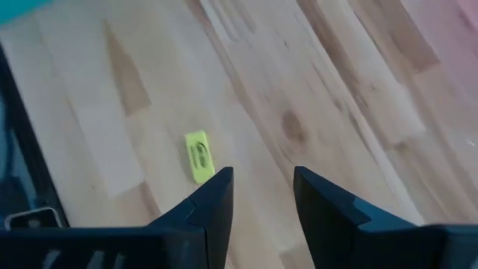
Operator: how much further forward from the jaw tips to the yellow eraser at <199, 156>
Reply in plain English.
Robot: For the fingertips to be even with the yellow eraser at <199, 156>, the arm must advance 121 millimeters.
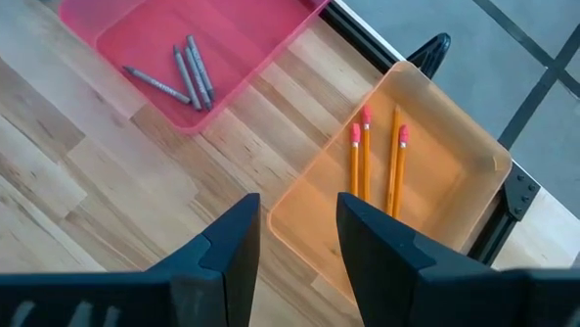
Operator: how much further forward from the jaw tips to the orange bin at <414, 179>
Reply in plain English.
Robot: For the fingertips to be even with the orange bin at <414, 179>, the arm must advance 284 millimeters.
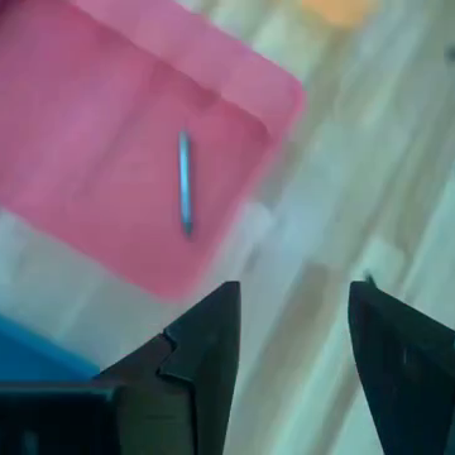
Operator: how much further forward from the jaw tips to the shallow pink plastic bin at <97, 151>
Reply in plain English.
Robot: For the fingertips to be even with the shallow pink plastic bin at <97, 151>, the arm must advance 232 millimeters.
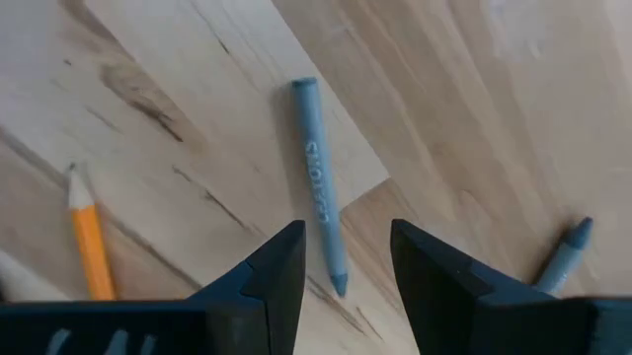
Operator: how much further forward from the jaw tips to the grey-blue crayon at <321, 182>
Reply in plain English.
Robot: For the fingertips to be even with the grey-blue crayon at <321, 182>, the arm must advance 11 millimeters.
